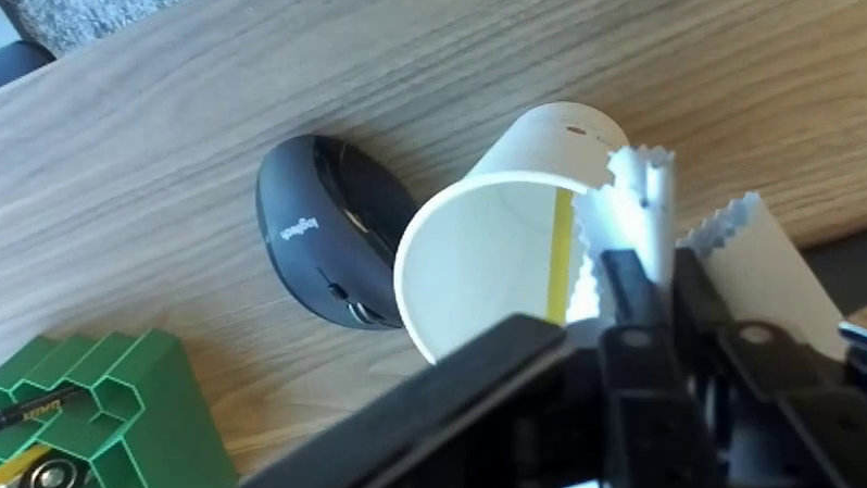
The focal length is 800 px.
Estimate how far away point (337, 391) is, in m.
0.43
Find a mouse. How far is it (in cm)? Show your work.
Pixel: (336, 205)
Opposite edges: (320, 317), (344, 140)
Size in pixels = √((344 − 320)² + (317 − 140)²) = 179 px
Actual size ≈ 8.3 cm
Depth = focal length × actual size ÷ size in pixels = 800 × 8.3 ÷ 179 = 37.1 cm
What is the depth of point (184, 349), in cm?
44.6
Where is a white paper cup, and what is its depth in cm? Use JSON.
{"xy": [470, 279], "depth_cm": 28.7}
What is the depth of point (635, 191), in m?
0.17
